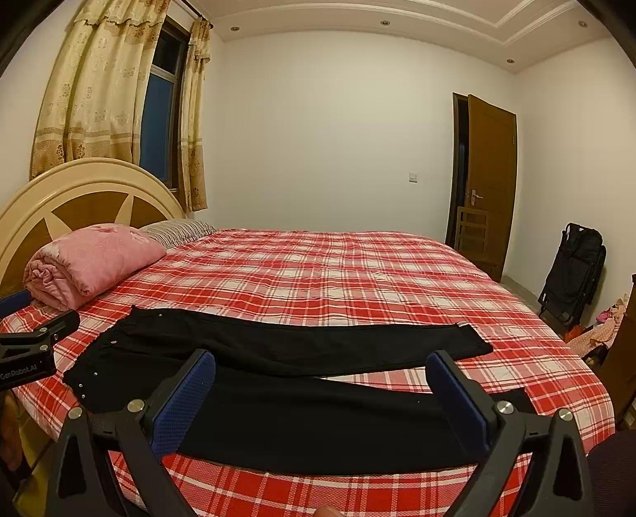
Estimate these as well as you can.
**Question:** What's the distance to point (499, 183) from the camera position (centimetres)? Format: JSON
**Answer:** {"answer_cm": 225}

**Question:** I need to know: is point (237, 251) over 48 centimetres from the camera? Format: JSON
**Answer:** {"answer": true}

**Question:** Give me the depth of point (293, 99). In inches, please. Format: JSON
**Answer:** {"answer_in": 88}

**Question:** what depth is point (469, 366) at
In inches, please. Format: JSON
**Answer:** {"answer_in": 16}

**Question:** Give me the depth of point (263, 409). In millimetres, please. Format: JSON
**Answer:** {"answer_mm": 330}

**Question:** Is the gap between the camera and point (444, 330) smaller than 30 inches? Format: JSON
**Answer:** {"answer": true}

